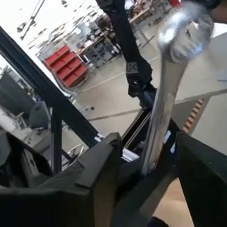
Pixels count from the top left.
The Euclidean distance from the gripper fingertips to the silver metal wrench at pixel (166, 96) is 2.4 centimeters.
